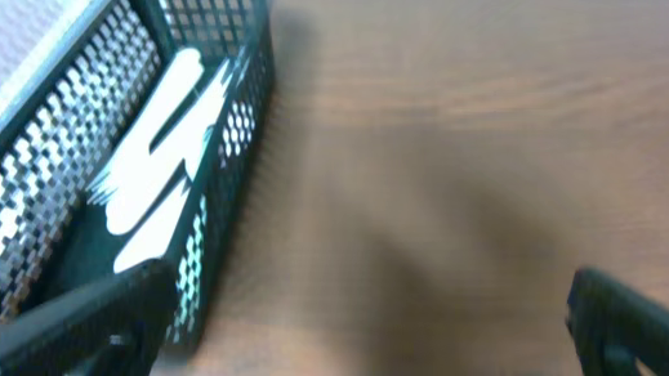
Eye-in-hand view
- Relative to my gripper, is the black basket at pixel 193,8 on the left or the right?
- left
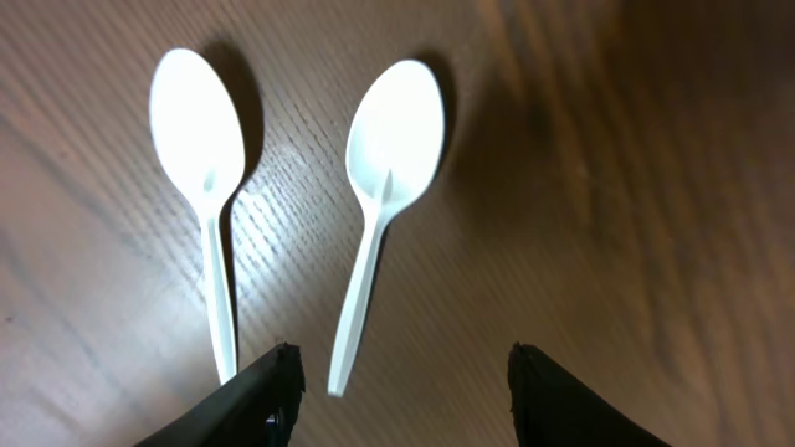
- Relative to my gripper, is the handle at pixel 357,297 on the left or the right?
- left
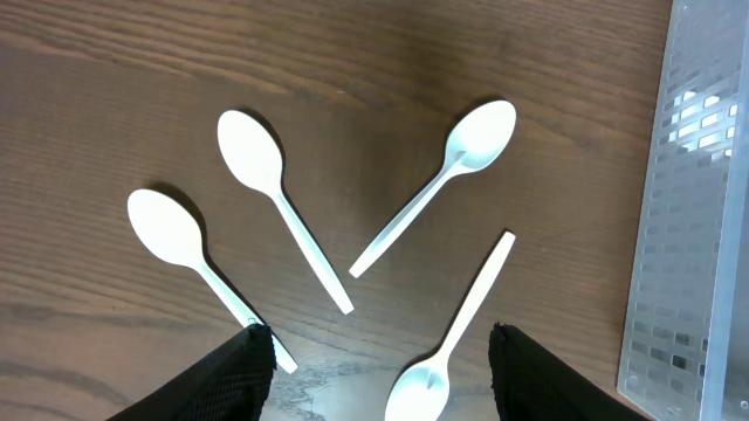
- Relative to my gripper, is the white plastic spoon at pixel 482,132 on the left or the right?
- right
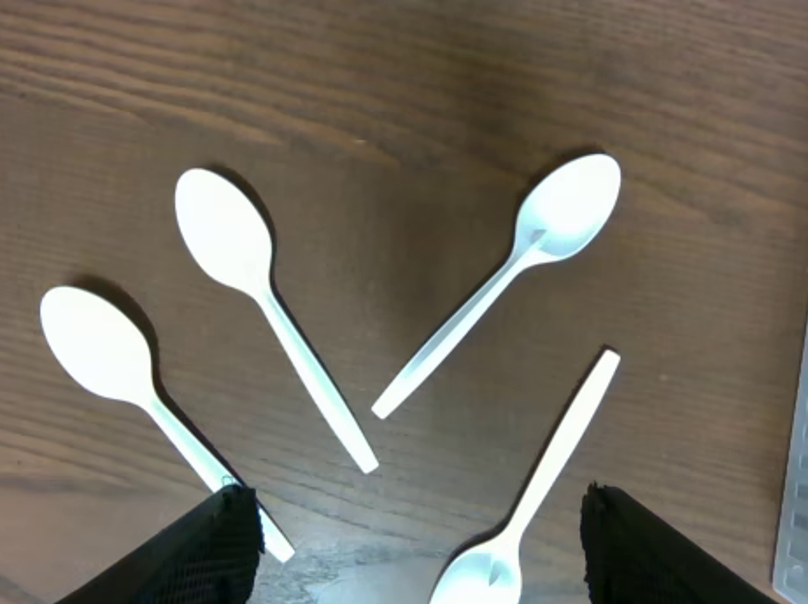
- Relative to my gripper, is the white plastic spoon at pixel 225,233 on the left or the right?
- left
